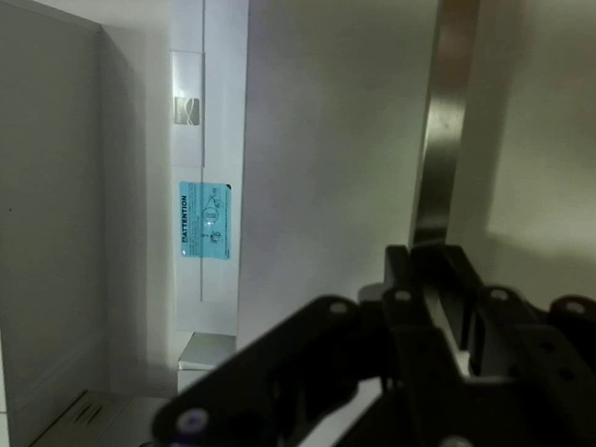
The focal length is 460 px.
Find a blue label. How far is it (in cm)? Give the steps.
Position in the image: (205, 197)
Edges: (205, 183), (205, 257)
Apparent size = 257 − 183 = 74 px
Actual size ≈ 9.1 cm
Distance = focal length × actual size / apparent size = 460 × 9.1 / 74 = 56.6 cm
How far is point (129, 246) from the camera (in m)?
1.049
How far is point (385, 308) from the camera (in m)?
0.121
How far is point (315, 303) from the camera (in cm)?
12.2
